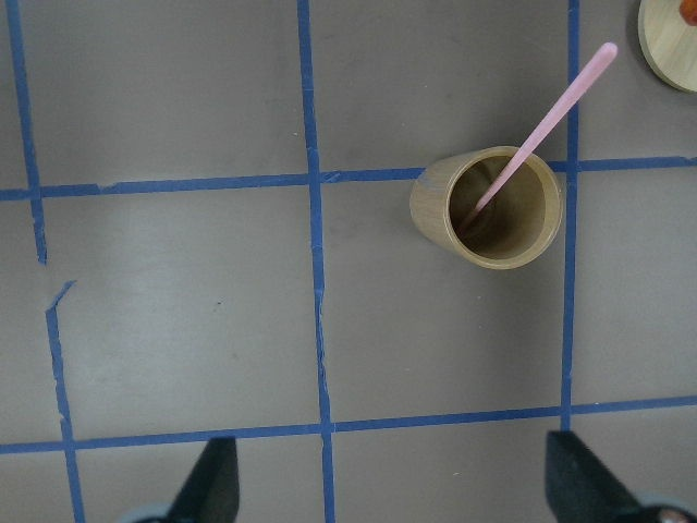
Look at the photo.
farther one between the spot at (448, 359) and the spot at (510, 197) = spot at (448, 359)
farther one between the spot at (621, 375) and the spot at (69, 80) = spot at (621, 375)
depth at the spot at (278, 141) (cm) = 44.8
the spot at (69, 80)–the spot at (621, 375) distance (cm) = 57.9
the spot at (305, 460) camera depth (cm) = 49.7
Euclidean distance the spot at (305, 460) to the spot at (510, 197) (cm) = 31.4
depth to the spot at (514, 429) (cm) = 50.4
